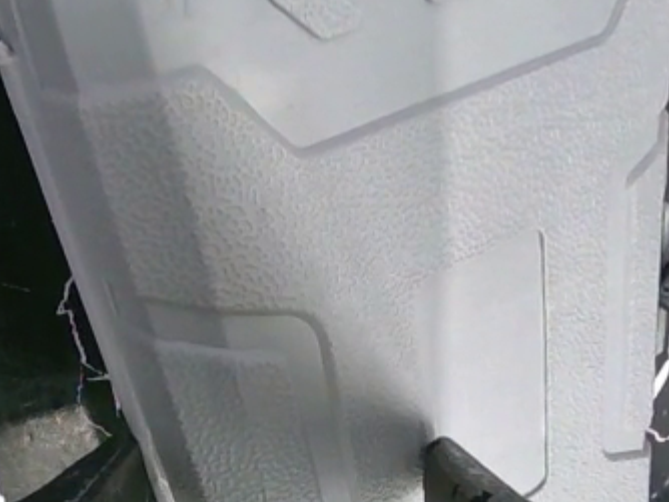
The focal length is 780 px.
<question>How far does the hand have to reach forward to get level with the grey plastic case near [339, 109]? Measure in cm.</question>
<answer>1.6</answer>
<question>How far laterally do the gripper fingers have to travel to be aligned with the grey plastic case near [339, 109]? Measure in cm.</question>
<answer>right: 0.9</answer>
